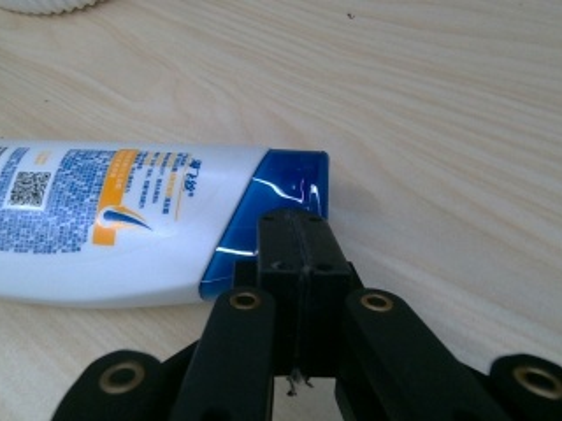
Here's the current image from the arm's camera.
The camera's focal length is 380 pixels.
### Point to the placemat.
I don't see any placemat in this image.

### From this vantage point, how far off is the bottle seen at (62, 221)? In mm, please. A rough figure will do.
That's 114 mm.

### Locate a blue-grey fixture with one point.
I don't see the blue-grey fixture anywhere in the frame.

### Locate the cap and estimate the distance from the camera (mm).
(280, 178), 103 mm

